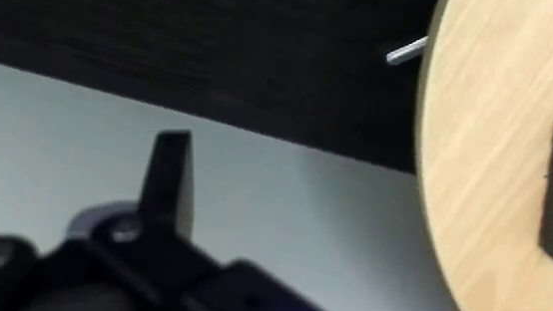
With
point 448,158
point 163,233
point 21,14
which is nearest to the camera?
point 163,233

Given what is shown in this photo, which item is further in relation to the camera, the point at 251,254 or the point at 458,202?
the point at 251,254

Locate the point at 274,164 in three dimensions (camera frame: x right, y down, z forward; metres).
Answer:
(-0.005, 0.014, 1.200)

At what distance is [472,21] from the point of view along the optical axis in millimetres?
577

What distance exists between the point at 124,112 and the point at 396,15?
528 millimetres

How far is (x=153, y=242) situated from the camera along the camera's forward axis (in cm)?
11.3

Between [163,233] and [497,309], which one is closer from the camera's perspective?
[163,233]

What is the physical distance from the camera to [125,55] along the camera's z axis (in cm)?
131.4

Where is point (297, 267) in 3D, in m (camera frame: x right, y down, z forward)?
(0.026, 0.138, 0.933)

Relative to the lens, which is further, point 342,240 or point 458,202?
point 342,240

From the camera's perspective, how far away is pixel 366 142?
4.654ft

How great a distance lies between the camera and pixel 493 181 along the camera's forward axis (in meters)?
0.634

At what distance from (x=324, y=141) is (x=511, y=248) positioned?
0.767 meters

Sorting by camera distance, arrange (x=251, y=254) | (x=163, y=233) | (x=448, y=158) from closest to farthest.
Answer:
(x=163, y=233) → (x=448, y=158) → (x=251, y=254)

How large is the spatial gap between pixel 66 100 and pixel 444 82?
2.431ft

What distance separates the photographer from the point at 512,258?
2.182 ft

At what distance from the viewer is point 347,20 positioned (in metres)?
1.332

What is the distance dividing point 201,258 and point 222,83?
125.3 cm

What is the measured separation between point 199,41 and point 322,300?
606 millimetres

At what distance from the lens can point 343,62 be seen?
1.358 metres

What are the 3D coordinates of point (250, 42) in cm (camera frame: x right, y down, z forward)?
(-4.9, -20.8, 132.5)

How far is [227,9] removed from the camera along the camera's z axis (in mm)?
1300
